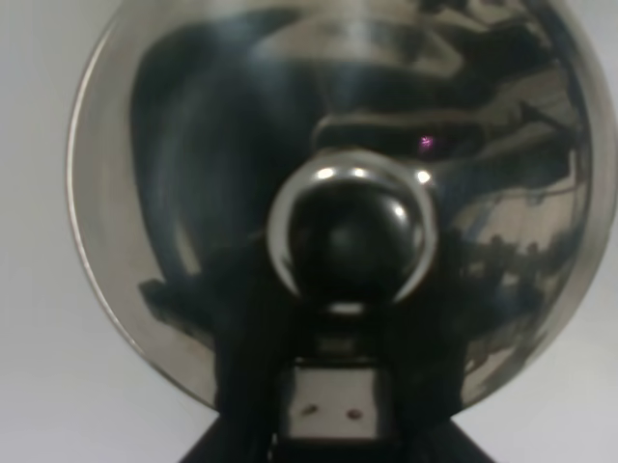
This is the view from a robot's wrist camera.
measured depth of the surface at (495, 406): 0.270 metres.
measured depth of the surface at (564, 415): 0.250 metres.
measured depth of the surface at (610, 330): 0.220 metres.
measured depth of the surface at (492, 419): 0.274 metres.
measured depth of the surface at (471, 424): 0.284 metres.
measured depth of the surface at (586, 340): 0.228 metres.
